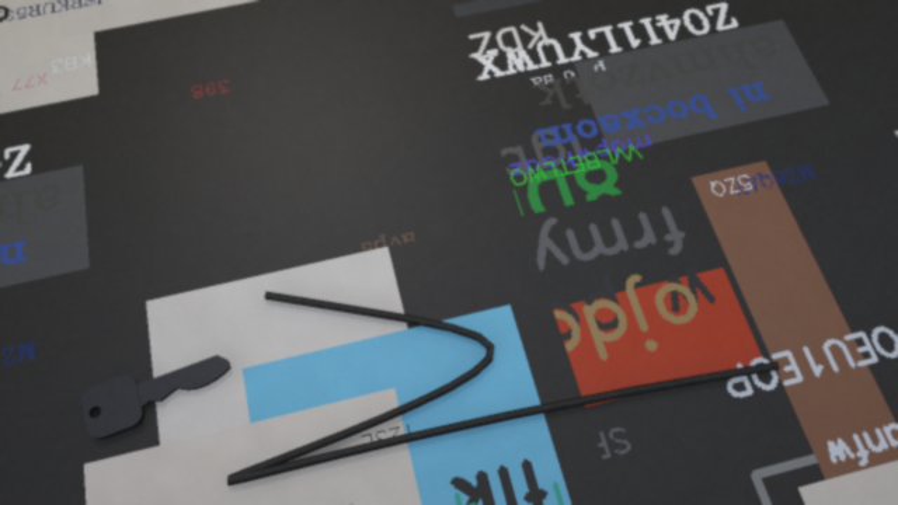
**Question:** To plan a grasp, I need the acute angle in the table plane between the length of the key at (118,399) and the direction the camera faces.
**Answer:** 68 degrees

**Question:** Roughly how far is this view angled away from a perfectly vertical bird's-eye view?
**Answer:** 25 degrees

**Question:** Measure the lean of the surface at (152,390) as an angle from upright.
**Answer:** 90 degrees

